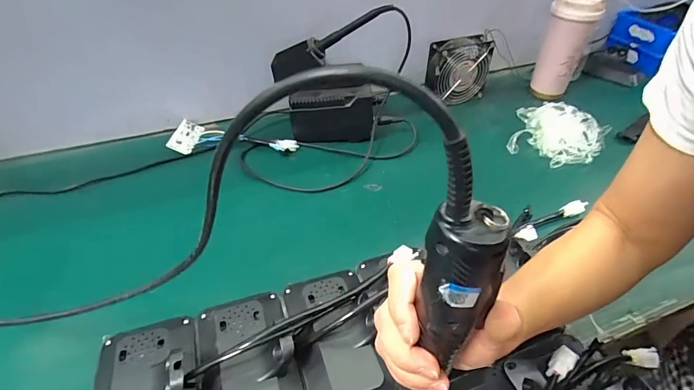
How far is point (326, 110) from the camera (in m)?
0.641
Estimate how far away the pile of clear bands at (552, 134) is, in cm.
67.0
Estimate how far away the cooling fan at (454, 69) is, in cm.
74.8
